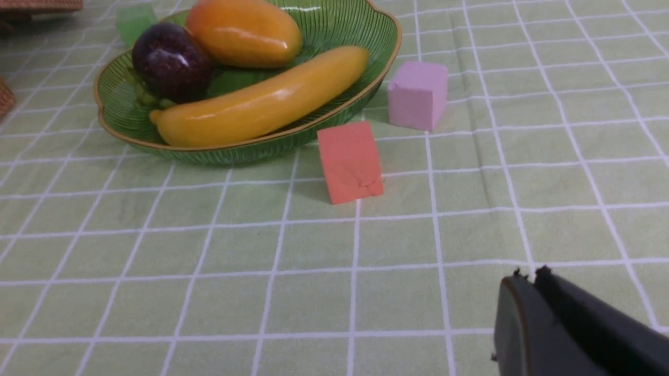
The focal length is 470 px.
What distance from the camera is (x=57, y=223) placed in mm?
340

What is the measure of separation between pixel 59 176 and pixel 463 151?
1.028 ft

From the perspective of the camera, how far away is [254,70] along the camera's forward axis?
0.43 m

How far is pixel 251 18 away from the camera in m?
0.39

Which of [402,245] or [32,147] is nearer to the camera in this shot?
[402,245]

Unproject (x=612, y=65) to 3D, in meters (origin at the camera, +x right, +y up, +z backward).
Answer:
(0.211, 0.104, -0.375)

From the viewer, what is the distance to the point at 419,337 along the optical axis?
0.769 feet

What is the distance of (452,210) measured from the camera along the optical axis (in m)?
0.29

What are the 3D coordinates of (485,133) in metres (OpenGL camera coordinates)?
(0.100, 0.044, -0.337)

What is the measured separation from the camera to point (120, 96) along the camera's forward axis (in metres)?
0.40

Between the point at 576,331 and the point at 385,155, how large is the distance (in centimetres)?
25.7

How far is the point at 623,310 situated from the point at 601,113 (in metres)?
0.16

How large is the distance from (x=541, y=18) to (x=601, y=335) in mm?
431

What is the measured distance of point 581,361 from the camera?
3.20 inches

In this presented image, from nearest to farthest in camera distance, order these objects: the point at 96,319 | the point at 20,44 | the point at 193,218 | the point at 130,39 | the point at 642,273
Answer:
the point at 642,273 → the point at 96,319 → the point at 193,218 → the point at 130,39 → the point at 20,44

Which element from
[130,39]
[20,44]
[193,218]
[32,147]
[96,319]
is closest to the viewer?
[96,319]

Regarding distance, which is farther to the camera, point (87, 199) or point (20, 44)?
point (20, 44)

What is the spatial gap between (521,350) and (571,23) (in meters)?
0.43

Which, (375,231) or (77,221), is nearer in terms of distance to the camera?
(375,231)

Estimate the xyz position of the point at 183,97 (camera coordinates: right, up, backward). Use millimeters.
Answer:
(-127, 77, -373)

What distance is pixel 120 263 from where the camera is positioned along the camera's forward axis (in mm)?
303

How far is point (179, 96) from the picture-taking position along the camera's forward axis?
1.217 ft

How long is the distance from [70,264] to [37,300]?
0.092 feet
